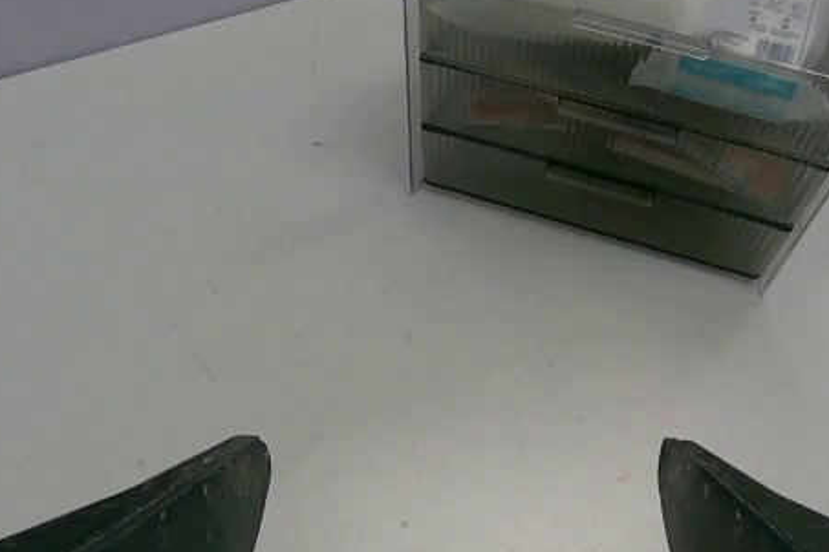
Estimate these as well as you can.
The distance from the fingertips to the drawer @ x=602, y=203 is 351 mm.
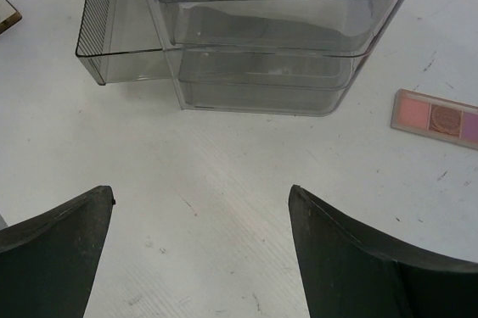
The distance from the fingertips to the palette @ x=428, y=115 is 323 mm.
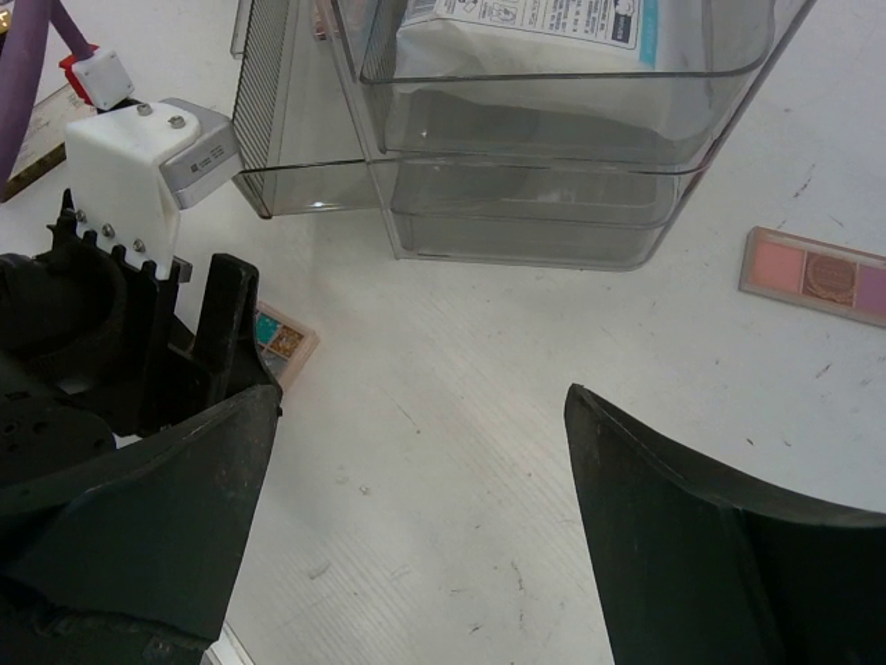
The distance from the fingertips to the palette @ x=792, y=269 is 321 mm.
